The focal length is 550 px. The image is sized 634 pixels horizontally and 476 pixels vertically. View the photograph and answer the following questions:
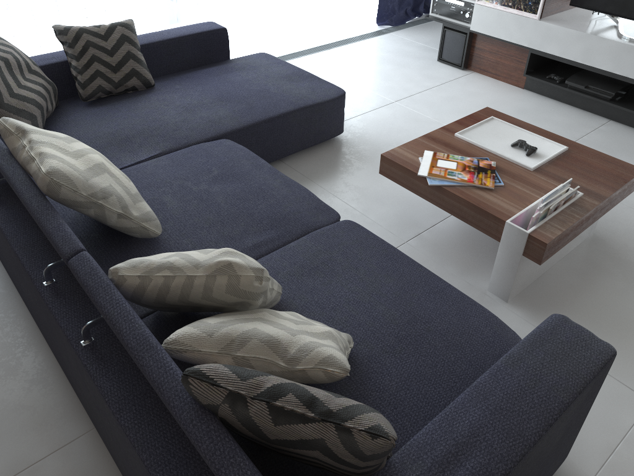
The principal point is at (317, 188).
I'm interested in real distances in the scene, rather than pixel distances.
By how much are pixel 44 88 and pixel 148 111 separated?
472 mm

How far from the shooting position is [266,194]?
2165 millimetres

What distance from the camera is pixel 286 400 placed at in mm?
989

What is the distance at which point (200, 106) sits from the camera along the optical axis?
2.79 meters

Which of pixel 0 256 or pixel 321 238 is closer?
pixel 321 238

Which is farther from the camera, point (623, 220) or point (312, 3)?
point (312, 3)

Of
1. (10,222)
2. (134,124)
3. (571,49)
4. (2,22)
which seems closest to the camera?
(10,222)

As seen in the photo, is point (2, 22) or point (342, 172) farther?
point (2, 22)

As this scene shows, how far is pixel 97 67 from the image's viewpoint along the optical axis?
109 inches

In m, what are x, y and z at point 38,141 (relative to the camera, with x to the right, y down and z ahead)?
(-0.87, -0.15, 1.71)

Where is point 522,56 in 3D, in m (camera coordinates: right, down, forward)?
(1.45, -0.93, 3.85)

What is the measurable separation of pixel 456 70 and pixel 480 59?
0.19 metres

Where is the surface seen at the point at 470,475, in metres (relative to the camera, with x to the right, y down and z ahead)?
(0.29, 0.54, 1.04)

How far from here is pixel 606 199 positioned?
2.15 meters

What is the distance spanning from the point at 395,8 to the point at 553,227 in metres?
3.63

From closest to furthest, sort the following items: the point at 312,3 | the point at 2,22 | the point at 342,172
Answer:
the point at 342,172
the point at 2,22
the point at 312,3

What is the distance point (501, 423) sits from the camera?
113 centimetres

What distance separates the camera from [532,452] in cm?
112

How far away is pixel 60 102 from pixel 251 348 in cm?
220

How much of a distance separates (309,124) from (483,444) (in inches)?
82.7

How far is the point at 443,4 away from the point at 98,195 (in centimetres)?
334

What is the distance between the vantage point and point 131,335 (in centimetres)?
118

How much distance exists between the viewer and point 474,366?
4.91 ft
